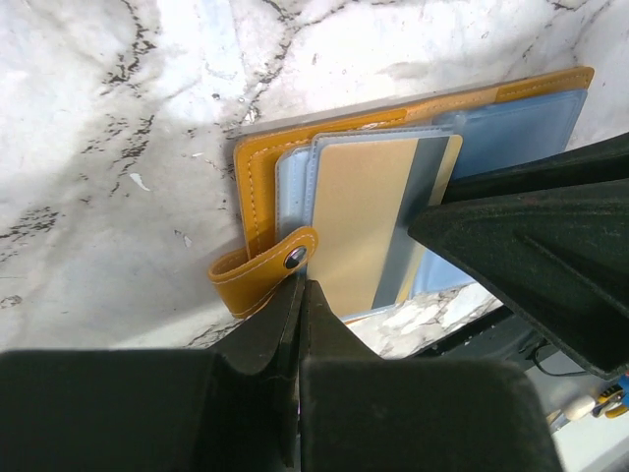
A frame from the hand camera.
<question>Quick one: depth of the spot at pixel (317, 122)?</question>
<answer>approx. 11.9 cm</answer>
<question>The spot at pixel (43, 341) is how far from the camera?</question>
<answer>approx. 12.1 cm</answer>
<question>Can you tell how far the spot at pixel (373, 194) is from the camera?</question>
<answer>approx. 13.3 cm</answer>
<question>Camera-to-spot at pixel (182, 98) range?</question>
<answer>approx. 9.8 cm</answer>
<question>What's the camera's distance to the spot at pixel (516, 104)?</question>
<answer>approx. 14.1 cm</answer>
